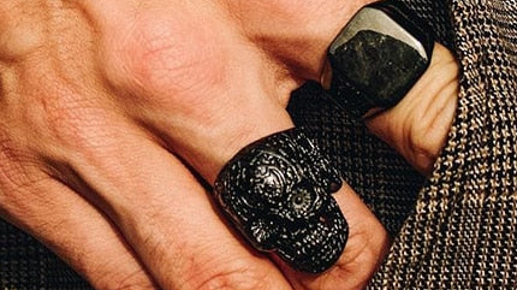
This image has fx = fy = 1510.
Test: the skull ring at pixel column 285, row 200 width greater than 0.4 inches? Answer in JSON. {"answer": true}
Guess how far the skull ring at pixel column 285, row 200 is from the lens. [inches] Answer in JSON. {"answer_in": 11.3}
